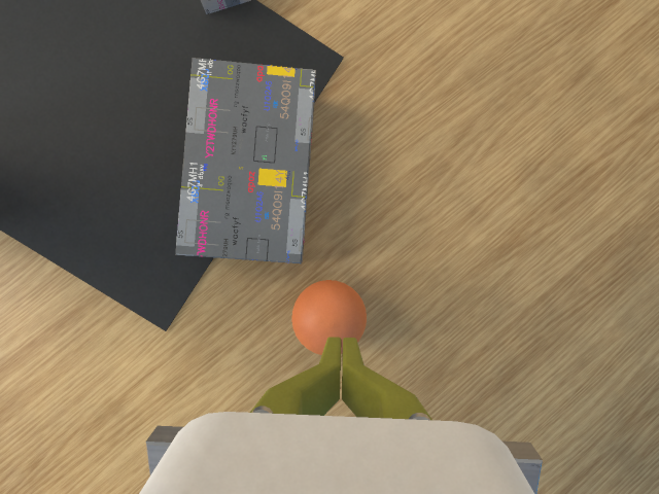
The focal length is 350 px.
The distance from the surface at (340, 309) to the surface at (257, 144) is 0.127 metres.
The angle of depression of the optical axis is 87°.
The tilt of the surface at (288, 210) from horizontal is 0°.
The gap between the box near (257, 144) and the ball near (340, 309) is 0.018 metres.
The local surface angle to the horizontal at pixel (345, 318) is 22°.
